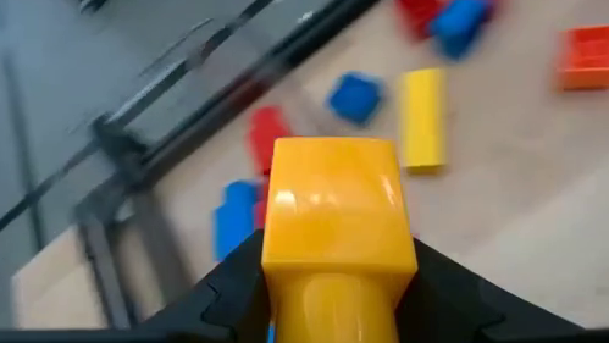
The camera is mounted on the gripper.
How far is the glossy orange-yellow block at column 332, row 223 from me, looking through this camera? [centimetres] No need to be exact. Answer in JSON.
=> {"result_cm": 8}
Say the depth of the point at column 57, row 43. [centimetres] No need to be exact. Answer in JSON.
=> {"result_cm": 216}
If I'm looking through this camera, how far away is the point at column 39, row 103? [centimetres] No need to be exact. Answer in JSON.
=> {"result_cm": 203}
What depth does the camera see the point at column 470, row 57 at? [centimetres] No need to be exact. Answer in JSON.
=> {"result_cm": 30}
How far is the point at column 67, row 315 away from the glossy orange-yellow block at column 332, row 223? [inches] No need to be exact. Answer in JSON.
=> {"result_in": 15}
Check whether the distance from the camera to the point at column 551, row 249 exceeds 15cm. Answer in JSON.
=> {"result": true}
